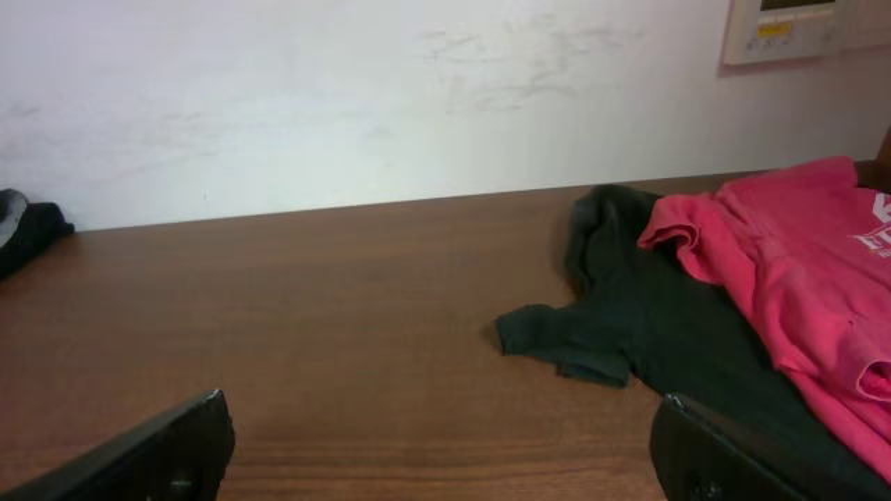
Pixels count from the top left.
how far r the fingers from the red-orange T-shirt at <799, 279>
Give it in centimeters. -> 38.1 centimeters in a straight line.
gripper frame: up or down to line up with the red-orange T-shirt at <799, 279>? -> Go down.
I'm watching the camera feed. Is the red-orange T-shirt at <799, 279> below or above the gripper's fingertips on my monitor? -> In the shot, the red-orange T-shirt at <799, 279> is above the gripper's fingertips.
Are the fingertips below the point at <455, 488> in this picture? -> No.
